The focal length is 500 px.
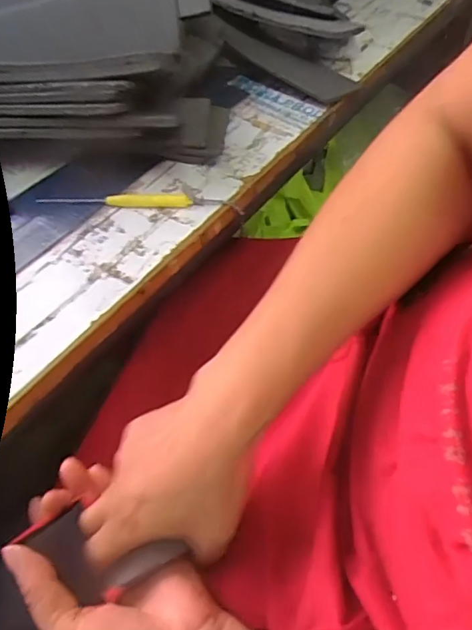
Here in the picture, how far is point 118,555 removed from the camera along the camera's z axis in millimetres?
292

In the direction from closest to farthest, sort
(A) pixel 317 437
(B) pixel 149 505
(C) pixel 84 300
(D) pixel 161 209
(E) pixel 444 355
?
1. (E) pixel 444 355
2. (B) pixel 149 505
3. (A) pixel 317 437
4. (C) pixel 84 300
5. (D) pixel 161 209

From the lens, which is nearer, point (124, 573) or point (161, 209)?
point (124, 573)

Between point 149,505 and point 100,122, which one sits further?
point 100,122

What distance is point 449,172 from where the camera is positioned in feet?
0.885

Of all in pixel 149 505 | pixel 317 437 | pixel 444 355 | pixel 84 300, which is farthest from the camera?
pixel 84 300

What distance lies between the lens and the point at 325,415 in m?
0.335

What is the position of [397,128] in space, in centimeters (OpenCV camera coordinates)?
(9.4, -10.9, 29.3)

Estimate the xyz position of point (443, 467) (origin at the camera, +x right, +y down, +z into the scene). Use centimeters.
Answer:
(9.8, 7.2, 23.8)

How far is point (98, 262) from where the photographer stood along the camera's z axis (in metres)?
0.419

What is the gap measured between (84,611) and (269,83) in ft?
1.746

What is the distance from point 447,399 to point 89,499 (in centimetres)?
23.0

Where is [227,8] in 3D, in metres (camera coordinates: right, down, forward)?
(-0.010, -0.346, 0.569)

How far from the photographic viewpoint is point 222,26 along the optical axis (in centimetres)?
57.1

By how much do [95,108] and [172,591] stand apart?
0.366 m

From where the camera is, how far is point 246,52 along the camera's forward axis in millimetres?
557

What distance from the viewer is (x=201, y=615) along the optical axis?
27.9 cm

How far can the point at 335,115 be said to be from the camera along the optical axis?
21.61 inches

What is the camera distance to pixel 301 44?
23.20 inches

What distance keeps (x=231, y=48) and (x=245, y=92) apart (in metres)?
0.047

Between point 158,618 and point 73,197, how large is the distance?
1.133ft

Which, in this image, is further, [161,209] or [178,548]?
[161,209]

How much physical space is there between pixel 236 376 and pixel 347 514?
0.350 ft
